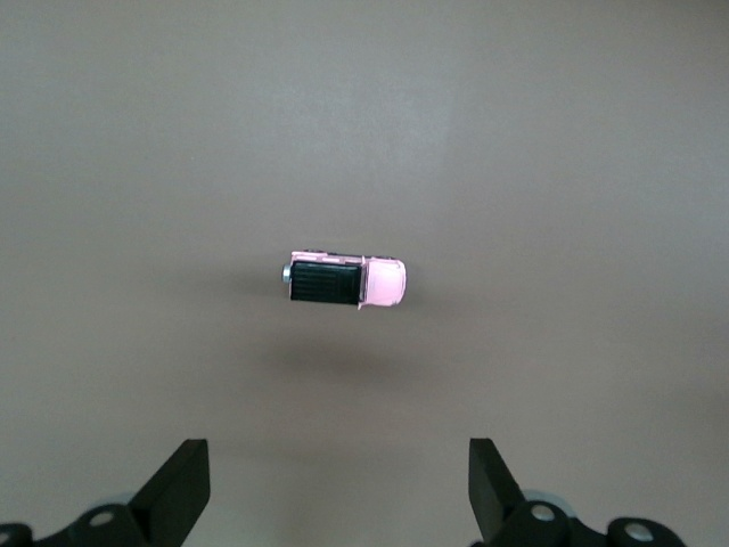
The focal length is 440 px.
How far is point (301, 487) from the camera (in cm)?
54.6
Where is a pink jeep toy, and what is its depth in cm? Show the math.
Pixel: (320, 276)
Edges: (282, 274), (405, 285)
Apparent span = sqrt((405 - 282)^2 + (285 - 274)^2) = 123 px
Real span: about 13.2 cm
Distance from the camera = focal length * real span / apparent span = 440 * 13.2 / 123 = 47.2 cm
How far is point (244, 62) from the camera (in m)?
0.449
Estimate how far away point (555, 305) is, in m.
0.515
